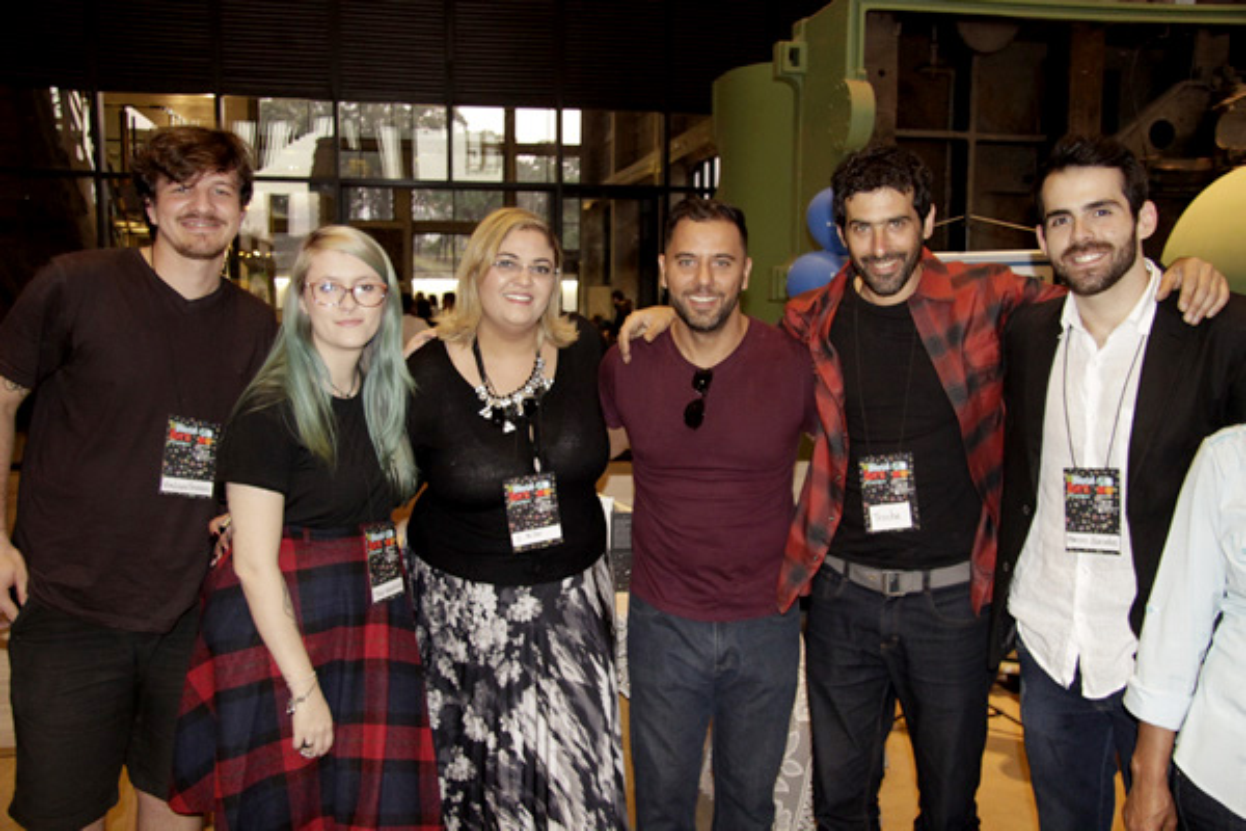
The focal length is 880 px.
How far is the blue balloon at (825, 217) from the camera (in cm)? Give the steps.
Opposite edges: (823, 189), (838, 255)
True span ≈ 29.3 cm
Span in pixels = √((838 − 823)² + (255 − 189)²) = 68 px
Distance from the camera = focal length × true span ÷ span in pixels = 880 × 29.3 ÷ 68 = 379.2 cm
